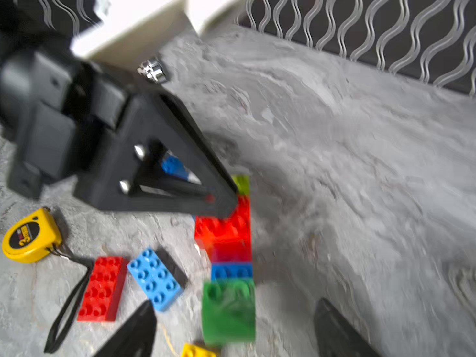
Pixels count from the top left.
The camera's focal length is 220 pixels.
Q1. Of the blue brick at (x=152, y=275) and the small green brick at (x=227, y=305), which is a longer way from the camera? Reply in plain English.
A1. It's the blue brick.

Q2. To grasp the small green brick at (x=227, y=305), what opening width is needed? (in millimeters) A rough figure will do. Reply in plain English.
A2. 32 millimeters, roughly.

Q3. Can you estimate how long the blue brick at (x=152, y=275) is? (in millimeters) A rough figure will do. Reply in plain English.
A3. 64 millimeters.

